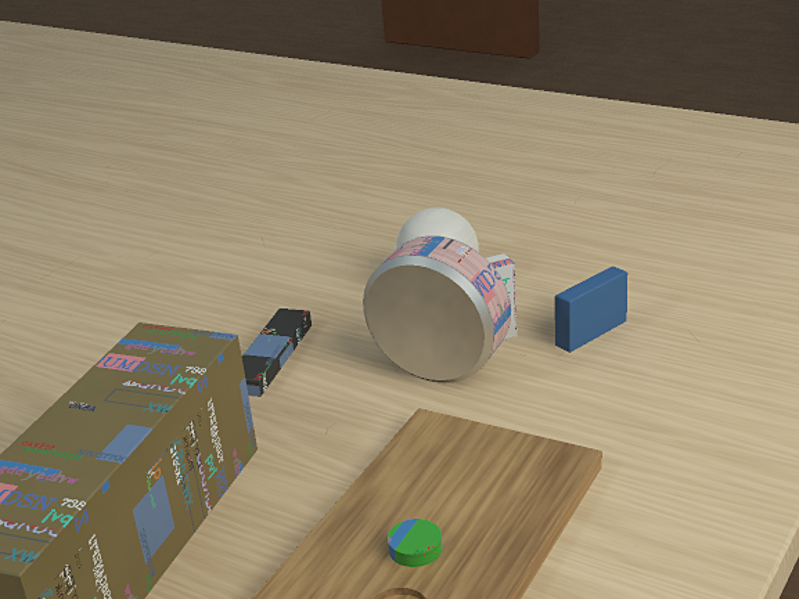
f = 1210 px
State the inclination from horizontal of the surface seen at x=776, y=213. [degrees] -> 0°
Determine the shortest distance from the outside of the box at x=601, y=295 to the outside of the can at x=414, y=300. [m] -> 0.036 m
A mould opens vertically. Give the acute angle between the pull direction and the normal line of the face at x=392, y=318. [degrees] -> 90°
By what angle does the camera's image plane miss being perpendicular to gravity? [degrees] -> 61°
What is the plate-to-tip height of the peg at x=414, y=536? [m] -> 0.008 m
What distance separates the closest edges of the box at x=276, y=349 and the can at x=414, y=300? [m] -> 0.060 m
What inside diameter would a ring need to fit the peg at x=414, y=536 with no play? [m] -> 0.026 m
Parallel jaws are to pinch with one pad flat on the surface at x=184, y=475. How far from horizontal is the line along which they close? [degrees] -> 0°
